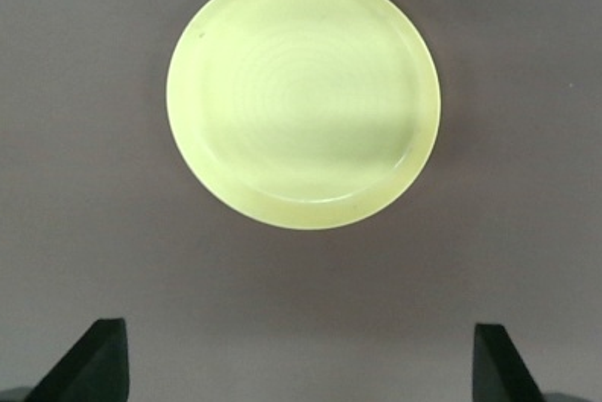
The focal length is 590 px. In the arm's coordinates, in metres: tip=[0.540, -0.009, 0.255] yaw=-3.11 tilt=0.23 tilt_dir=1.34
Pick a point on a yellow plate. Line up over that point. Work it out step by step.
Yellow plate: pixel (304, 79)
Going straight down, the gripper lands at: (346, 87)
Offset right in the picture ≈ -0.028 m
Offset up in the picture ≈ 0.005 m
Picture right, in the arm's axes = (cos(yaw), sin(yaw)) = (cos(-3.11), sin(-3.11)) = (-1.000, -0.032)
Picture up, in the arm's axes = (-sin(yaw), cos(yaw)) = (0.032, -1.000)
Move = offset right · picture right + offset up · picture up = -0.028 · (-1.000, -0.032) + 0.005 · (0.032, -1.000) = (0.028, -0.004) m
Target = tip + move = (0.540, -0.009) + (0.028, -0.004) = (0.568, -0.013) m
Distance to move = √(0.028² + (-0.004)²) = 0.028 m
Already lined up (within 0.02 m)? 0.028 ≥ 0.02, so no
